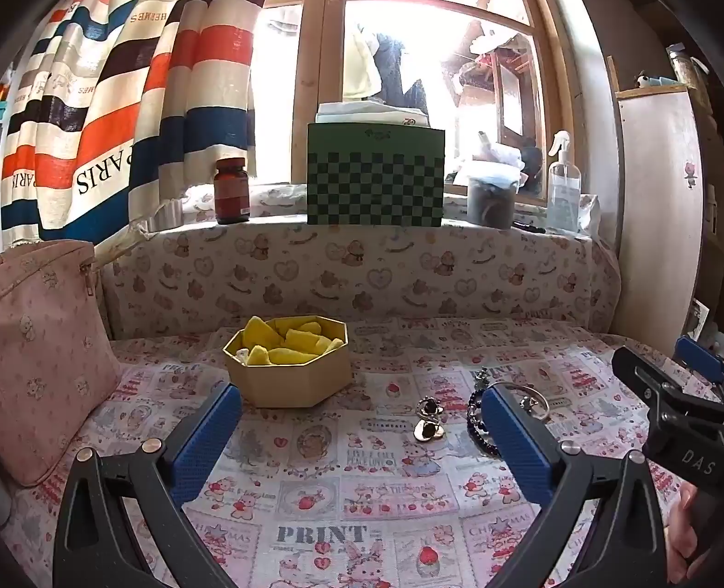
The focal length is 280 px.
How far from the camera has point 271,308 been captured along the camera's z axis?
40.8cm

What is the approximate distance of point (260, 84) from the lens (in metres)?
0.446

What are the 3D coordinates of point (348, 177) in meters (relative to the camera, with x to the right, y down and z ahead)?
(-0.016, -0.144, 0.326)

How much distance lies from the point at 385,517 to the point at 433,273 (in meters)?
0.329

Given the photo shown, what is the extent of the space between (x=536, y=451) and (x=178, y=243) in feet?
1.528

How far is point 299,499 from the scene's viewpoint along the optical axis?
0.142 m

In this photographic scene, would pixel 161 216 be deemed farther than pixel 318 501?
Yes

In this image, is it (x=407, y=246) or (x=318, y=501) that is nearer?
(x=318, y=501)

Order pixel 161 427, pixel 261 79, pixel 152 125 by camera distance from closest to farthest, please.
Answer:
pixel 161 427
pixel 152 125
pixel 261 79

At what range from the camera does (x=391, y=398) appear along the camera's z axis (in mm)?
244

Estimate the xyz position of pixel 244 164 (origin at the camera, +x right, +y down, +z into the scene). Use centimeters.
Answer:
(-17.8, -20.1, 37.6)

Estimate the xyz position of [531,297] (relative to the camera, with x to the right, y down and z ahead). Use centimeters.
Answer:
(28.9, 0.3, 42.2)

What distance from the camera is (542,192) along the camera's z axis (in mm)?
532

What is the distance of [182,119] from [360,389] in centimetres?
39.7

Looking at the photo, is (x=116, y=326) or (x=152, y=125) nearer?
(x=152, y=125)

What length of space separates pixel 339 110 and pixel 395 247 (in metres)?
0.212

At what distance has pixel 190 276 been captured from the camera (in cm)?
38.3

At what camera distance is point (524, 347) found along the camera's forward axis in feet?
1.051

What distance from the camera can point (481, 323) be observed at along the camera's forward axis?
0.376 meters

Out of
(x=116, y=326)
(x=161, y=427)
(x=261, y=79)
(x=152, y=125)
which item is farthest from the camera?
(x=261, y=79)

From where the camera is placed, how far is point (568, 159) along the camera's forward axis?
386 millimetres

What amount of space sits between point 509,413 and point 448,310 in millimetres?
355

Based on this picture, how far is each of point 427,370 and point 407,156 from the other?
25.4 cm
